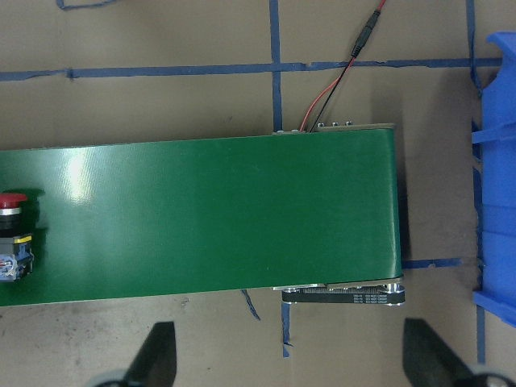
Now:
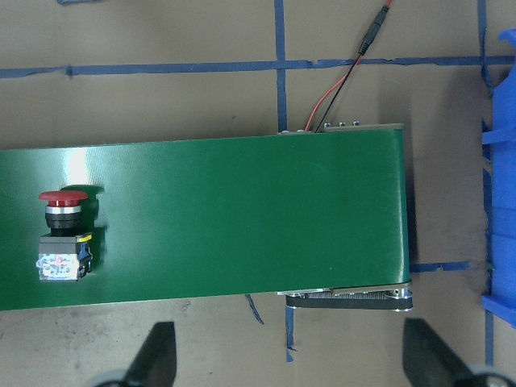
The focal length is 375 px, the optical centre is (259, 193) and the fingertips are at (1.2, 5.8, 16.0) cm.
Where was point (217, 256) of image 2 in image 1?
[213, 253]
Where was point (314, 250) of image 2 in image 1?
[308, 246]
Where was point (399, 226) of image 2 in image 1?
[391, 223]
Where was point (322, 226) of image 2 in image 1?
[316, 223]
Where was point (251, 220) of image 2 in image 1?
[246, 217]
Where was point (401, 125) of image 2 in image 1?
[393, 125]
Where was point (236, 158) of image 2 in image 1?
[232, 157]
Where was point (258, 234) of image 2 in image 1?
[253, 230]
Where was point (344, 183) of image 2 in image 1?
[337, 181]
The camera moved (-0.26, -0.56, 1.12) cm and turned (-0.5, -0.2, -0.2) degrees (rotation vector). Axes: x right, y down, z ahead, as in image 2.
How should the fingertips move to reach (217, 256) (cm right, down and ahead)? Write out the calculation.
In image 1: (213, 253)
Lens distortion: small
Without the rotation = (213, 253) rotated by (0.5, 0.2, 0.2) degrees = (214, 249)
Disparity in y = 249 - 256 = -7 px, too small to triangulate
Estimated depth: about 36.0 cm
Right of the camera = (x - centre x) * depth / focal length = (217 - 259) * 36.0 / 375 = -4.0 cm
Down from the camera = (y - centre y) * depth / focal length = (256 - 193) * 36.0 / 375 = 6.0 cm
From the fingertips = (right, down, depth) - fingertips = (-4.0, 6.0, 36.0) - (1.2, 5.8, 16.0) = (-5.2, 0.2, 20.0) cm
If I closed now, would that point be between the fingertips? no
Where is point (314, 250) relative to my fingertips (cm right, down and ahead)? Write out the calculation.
In image 1: (308, 246)
Lens distortion: small
Without the rotation = (308, 246) rotated by (0.5, 0.2, 0.2) degrees = (309, 243)
Disparity in y = 243 - 250 = -7 px, too small to triangulate
Estimated depth: about 36.3 cm
Right of the camera = (x - centre x) * depth / focal length = (314 - 259) * 36.3 / 375 = 5.3 cm
Down from the camera = (y - centre y) * depth / focal length = (250 - 193) * 36.3 / 375 = 5.5 cm
From the fingertips = (right, down, depth) - fingertips = (5.3, 5.5, 36.3) - (1.2, 5.8, 16.0) = (4.1, -0.3, 20.3) cm
If I closed now, would that point be between the fingertips? no
